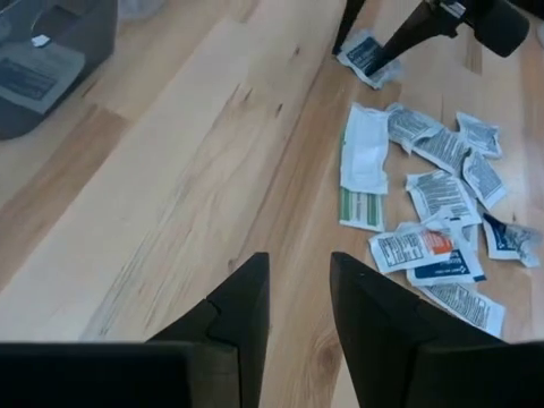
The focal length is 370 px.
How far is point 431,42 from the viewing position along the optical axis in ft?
1.336

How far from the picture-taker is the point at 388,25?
397 mm

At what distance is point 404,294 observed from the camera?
7.7 cm

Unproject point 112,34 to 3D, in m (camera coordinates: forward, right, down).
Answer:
(0.257, -0.112, -0.119)

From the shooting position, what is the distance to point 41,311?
17.5 cm

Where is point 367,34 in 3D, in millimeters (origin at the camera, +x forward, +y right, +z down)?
(354, 92, -163)

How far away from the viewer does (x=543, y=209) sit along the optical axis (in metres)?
0.322

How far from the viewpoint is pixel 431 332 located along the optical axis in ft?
0.201

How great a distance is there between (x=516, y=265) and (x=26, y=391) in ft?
1.064

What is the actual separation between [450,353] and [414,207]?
0.244 meters

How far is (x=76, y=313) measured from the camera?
17.9 cm

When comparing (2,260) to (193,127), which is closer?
(2,260)

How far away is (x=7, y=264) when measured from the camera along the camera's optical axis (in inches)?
7.11

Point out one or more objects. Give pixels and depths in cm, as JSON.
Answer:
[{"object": "bins", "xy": [17, 62], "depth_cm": 19.5}]

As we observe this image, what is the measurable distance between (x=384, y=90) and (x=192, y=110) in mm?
183

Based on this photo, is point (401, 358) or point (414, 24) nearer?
point (401, 358)

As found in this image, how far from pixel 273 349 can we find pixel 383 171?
0.158 meters

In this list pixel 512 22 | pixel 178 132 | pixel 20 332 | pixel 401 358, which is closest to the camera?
pixel 401 358
